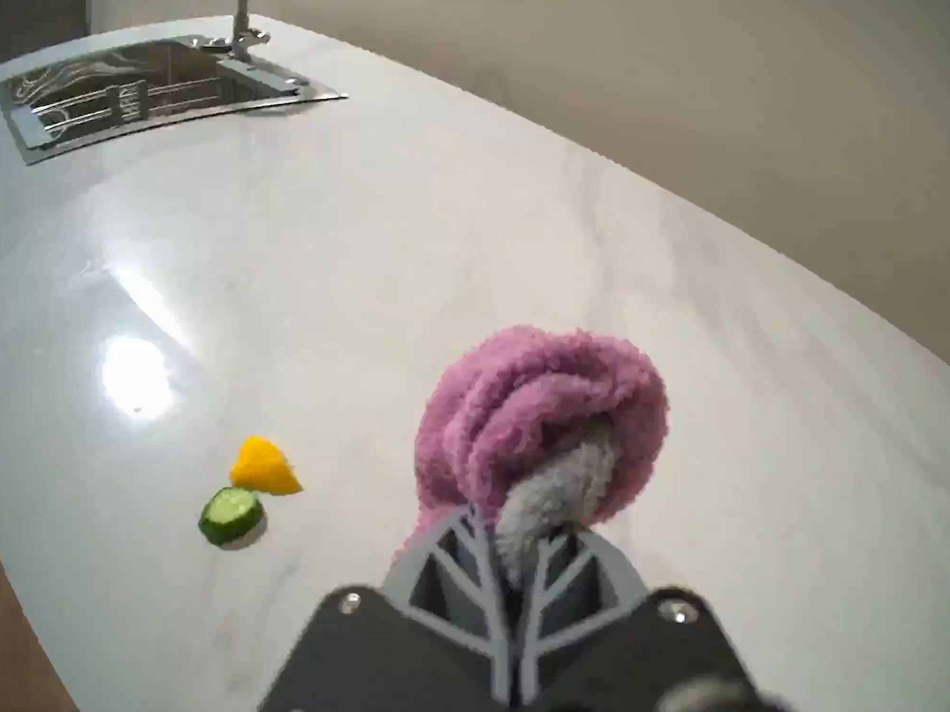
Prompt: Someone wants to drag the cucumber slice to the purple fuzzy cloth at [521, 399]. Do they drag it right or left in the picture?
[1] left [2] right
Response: [2]

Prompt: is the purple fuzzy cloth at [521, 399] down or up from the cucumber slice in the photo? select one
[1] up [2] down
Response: [1]

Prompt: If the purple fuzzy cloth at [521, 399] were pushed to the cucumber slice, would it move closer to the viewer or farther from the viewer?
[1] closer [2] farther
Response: [2]

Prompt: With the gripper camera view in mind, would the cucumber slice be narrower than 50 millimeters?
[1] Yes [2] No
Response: [1]

